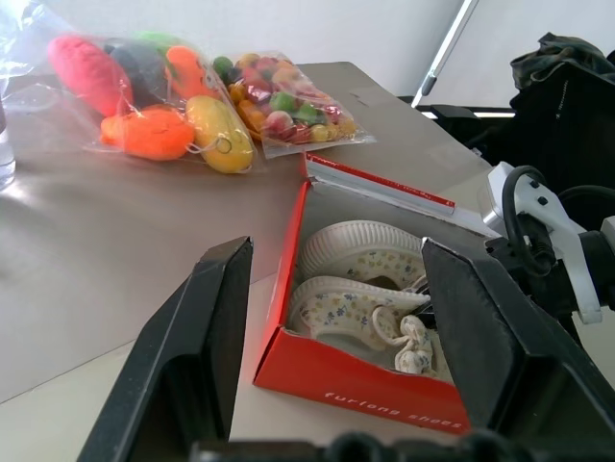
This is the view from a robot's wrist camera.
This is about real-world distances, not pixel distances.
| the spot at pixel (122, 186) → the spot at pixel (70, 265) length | 3.6 inches |
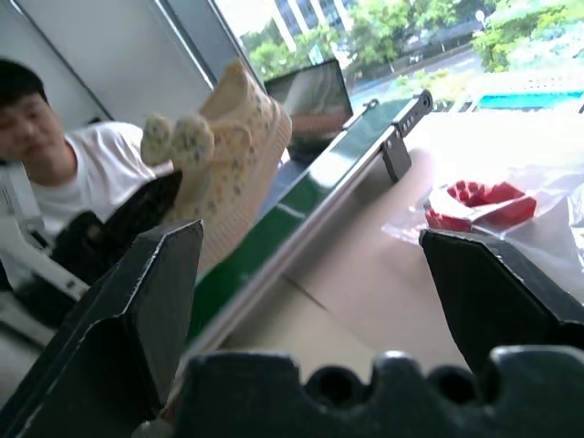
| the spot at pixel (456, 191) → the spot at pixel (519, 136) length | 5.4 inches |
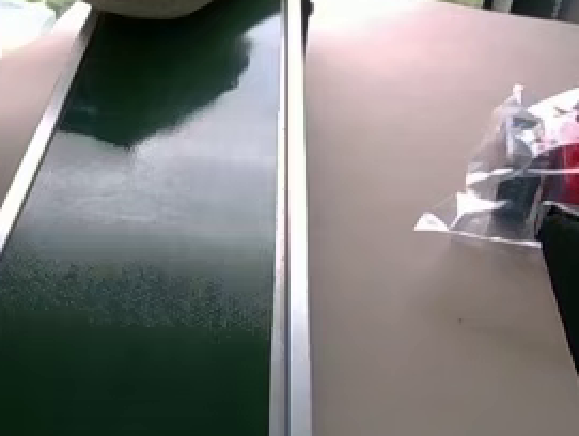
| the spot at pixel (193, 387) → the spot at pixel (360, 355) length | 4.2 inches |
